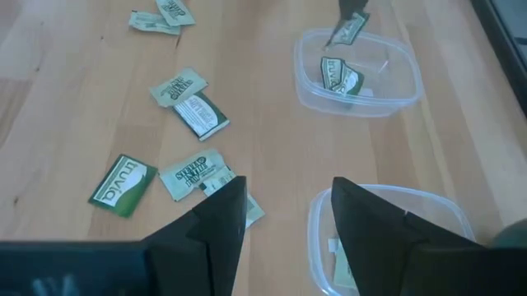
Depth-wise, along the approach, the small green-white packet at column 121, row 188 lies in front of the fingers by 4.8 in.
With the gripper as reference, the green-and-white packet at column 187, row 83 sits to the left.
The up/down offset of the green-and-white packet at column 187, row 83 from the tool axis, in the tool frame, is 0.6 in up.
To line the gripper up with the small green-white packet at column 121, row 188, it needs to move 5.6 in left.
Measured along the approach axis, the fingertips are short of the green-and-white packet at column 187, row 83 by 8.6 in.
